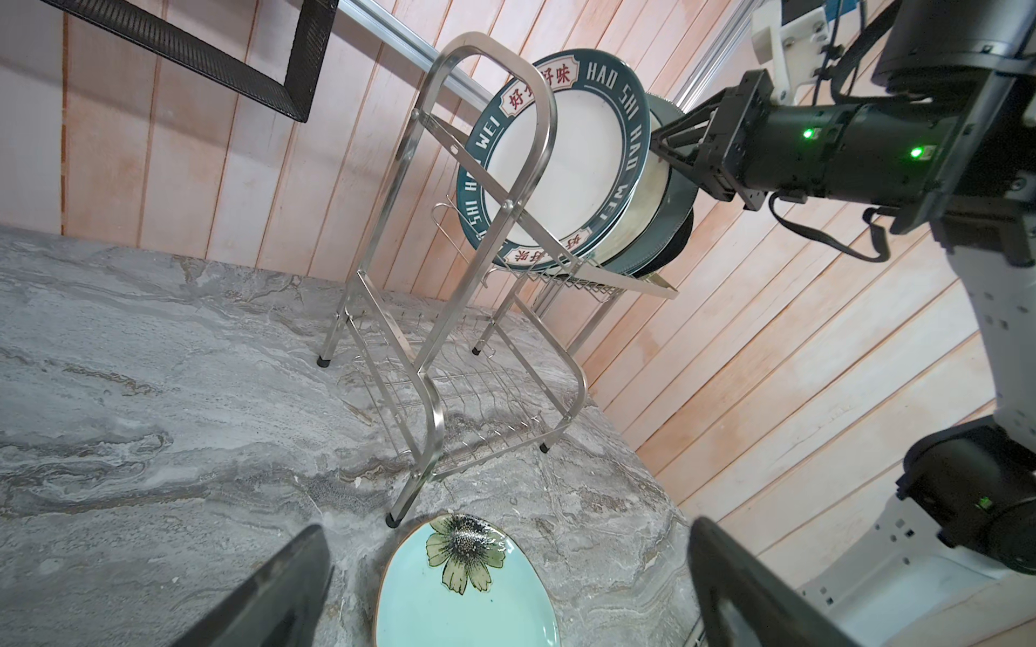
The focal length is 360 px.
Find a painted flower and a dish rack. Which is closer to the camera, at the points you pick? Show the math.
Painted flower: pixel (465, 552), depth ≈ 40.0 cm
Dish rack: pixel (481, 44), depth ≈ 30.0 cm
Compare the depths: 30.0 < 40.0
Answer: dish rack
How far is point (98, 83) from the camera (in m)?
0.385
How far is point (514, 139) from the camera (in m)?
0.381
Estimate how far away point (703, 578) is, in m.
0.087
